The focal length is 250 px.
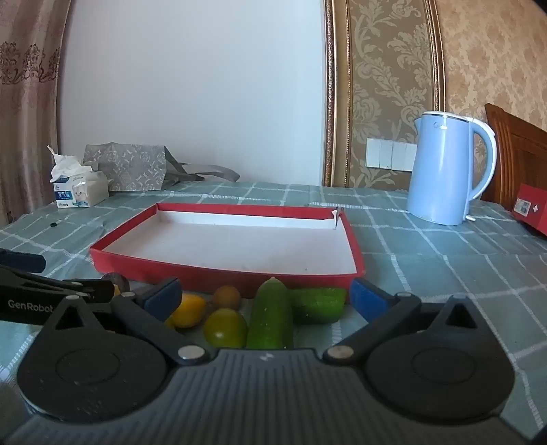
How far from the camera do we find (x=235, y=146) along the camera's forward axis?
86.7cm

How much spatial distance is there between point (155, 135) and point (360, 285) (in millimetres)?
969

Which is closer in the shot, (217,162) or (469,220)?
(469,220)

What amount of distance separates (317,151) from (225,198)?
1.352ft

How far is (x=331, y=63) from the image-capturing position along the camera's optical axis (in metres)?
0.64

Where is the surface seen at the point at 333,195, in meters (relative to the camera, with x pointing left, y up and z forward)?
(-0.170, 0.053, 0.617)

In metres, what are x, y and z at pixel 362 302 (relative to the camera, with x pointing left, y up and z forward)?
(-0.047, -0.041, 0.113)

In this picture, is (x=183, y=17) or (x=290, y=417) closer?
(x=290, y=417)

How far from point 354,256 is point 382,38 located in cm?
73.6

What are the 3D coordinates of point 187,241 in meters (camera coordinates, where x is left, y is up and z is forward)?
(0.115, -0.035, 0.363)

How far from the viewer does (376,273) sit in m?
0.29

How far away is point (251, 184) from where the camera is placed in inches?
27.69

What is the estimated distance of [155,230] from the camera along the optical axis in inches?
15.46

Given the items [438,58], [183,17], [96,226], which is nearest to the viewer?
[96,226]

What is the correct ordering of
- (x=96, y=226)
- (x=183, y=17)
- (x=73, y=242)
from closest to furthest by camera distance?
(x=73, y=242)
(x=96, y=226)
(x=183, y=17)

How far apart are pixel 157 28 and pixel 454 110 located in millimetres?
1167

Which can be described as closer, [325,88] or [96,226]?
[96,226]

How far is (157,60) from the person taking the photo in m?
0.79

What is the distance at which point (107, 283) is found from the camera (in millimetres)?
167

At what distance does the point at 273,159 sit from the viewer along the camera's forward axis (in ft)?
2.83

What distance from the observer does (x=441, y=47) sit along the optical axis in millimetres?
554

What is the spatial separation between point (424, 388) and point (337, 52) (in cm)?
81.4

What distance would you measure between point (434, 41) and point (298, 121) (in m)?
0.58
